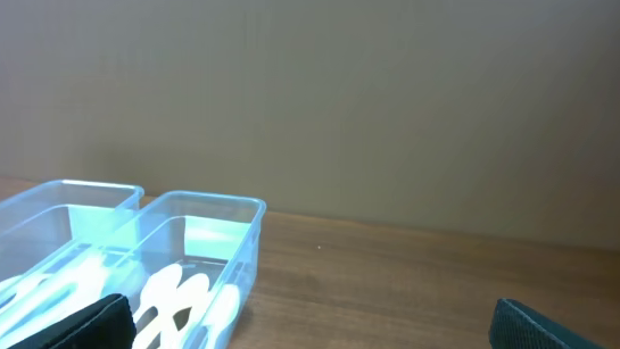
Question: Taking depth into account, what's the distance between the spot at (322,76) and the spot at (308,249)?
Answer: Estimated: 26.5cm.

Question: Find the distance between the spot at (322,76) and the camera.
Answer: The depth is 57.6cm.

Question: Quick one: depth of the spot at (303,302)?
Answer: About 42.5cm.

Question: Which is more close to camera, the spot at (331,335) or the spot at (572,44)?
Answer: That would be the spot at (331,335).

